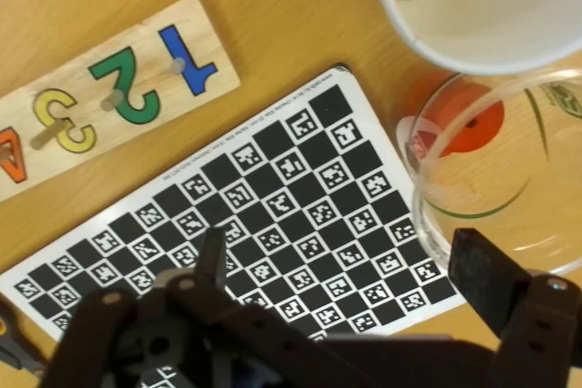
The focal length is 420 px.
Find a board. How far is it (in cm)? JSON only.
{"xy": [175, 36], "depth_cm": 22.6}
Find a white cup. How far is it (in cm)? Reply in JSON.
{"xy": [496, 24], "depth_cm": 17.5}
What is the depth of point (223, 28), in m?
0.235
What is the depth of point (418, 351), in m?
0.092
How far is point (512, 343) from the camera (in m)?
0.085
